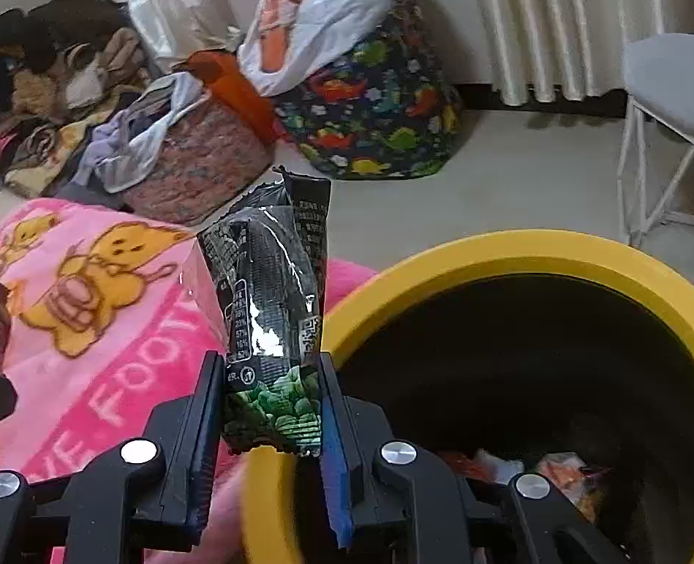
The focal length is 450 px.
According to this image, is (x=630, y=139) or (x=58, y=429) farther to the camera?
(x=630, y=139)

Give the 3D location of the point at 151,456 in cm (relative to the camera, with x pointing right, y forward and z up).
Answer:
(-3.5, 7.4, -3.3)

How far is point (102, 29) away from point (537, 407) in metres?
1.968

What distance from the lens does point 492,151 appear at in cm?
122.1

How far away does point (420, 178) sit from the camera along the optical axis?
1240mm

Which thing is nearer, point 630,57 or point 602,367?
point 602,367

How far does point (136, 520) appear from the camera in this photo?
0.062m

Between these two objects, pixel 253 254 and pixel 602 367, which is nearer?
pixel 253 254

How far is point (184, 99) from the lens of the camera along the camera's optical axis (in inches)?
53.17

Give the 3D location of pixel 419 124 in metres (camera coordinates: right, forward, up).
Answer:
(0.203, 1.136, 0.412)

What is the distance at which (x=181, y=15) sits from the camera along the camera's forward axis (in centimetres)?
142.7

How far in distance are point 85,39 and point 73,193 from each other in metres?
0.661

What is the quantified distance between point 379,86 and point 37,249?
85.1 centimetres

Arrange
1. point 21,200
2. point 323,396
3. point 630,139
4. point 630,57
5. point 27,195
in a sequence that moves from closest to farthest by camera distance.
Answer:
point 323,396
point 630,57
point 630,139
point 21,200
point 27,195

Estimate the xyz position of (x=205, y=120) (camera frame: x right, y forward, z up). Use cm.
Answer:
(-46.6, 138.5, 54.5)

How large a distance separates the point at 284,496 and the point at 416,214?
39.61 inches

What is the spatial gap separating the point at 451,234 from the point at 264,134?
91.8 centimetres

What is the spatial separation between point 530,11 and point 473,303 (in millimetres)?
996

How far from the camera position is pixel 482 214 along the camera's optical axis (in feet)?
3.541

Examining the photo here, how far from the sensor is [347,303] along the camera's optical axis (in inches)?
10.96

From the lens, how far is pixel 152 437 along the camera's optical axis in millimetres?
83

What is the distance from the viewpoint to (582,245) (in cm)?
25.1

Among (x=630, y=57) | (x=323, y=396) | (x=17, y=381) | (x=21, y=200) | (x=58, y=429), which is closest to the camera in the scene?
(x=323, y=396)
